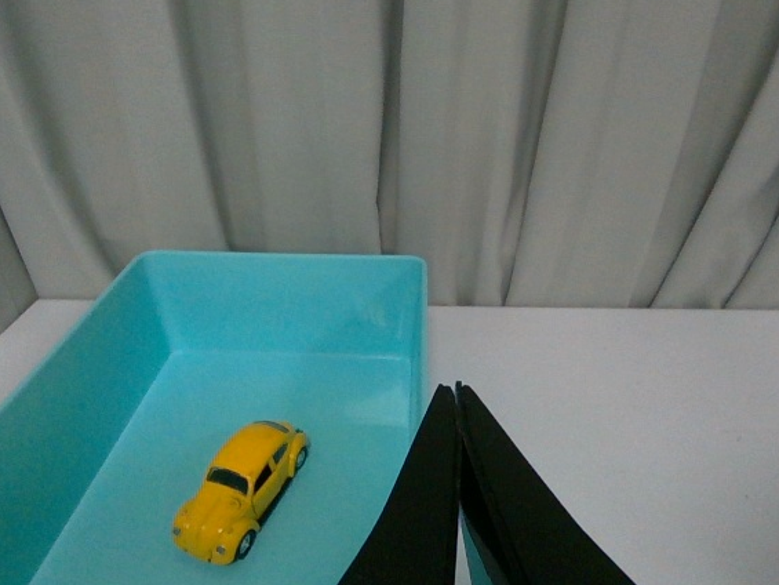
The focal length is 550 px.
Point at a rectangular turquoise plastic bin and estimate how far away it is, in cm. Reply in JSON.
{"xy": [199, 346], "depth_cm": 50.2}
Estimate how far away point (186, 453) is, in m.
0.406
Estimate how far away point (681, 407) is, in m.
0.459
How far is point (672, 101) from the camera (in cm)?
43.2
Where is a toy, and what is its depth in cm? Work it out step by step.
Location: (215, 527)
Edges: (197, 557), (281, 422)
Apparent size = sqrt((281 - 197)^2 + (557 - 422)^2) = 159 px
Real size: about 9.4 cm
Depth = focal length * real size / apparent size = 550 * 9.4 / 159 = 32.5 cm
